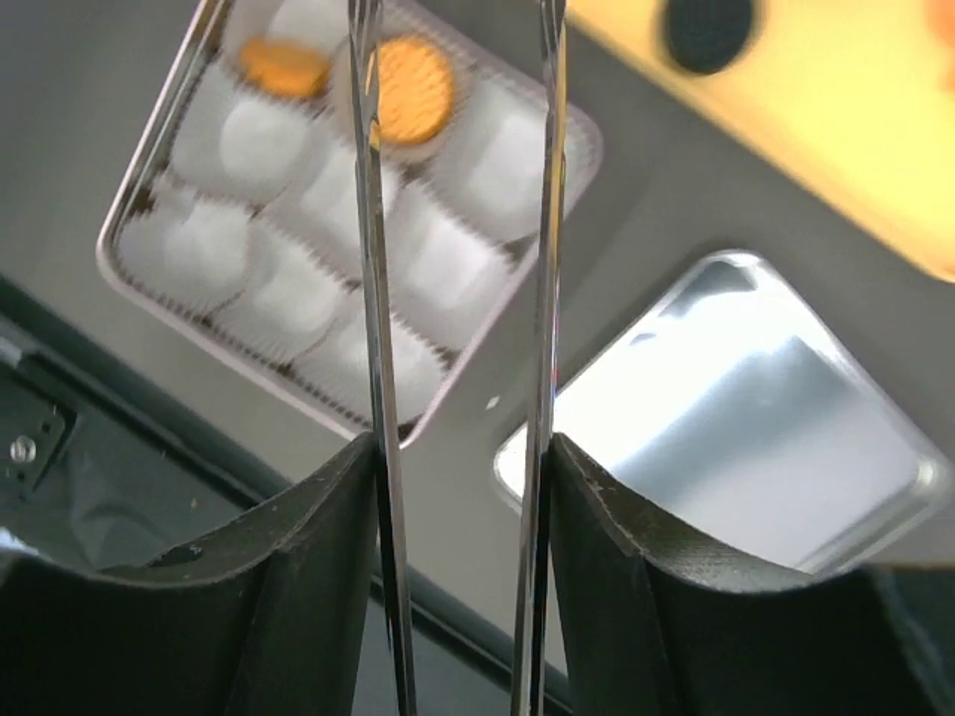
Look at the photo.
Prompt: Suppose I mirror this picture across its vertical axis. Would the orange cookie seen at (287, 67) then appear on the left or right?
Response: right

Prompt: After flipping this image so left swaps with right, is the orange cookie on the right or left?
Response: right

